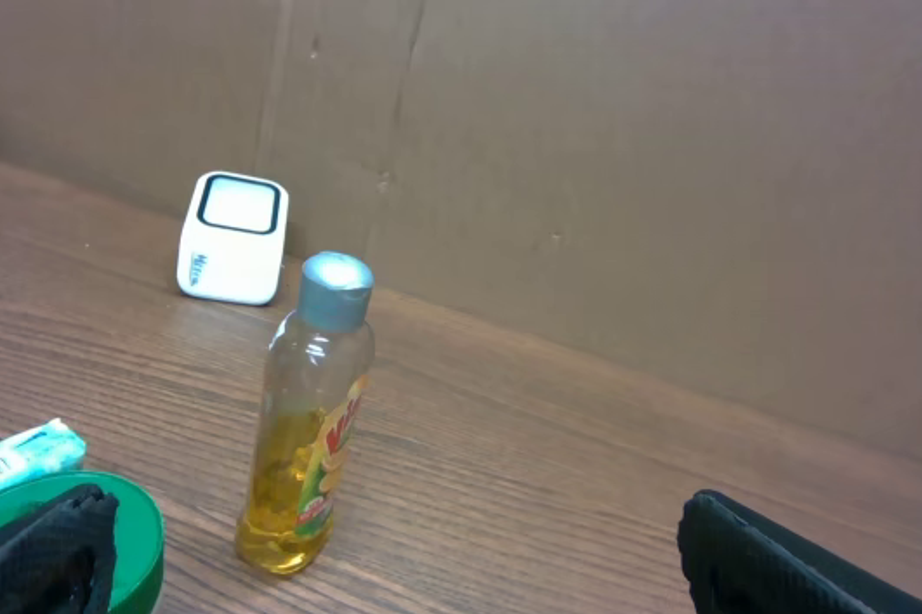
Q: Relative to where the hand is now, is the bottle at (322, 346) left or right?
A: left
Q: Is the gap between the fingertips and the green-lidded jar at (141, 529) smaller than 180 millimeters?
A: yes
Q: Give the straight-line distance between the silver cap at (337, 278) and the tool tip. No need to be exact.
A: 0.15 meters
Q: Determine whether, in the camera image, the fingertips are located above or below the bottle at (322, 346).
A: below
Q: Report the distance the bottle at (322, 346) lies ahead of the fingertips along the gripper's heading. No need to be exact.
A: 0.14 meters
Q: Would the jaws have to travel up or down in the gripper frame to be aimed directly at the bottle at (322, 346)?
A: down
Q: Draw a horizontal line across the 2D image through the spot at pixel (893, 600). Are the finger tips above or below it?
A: above
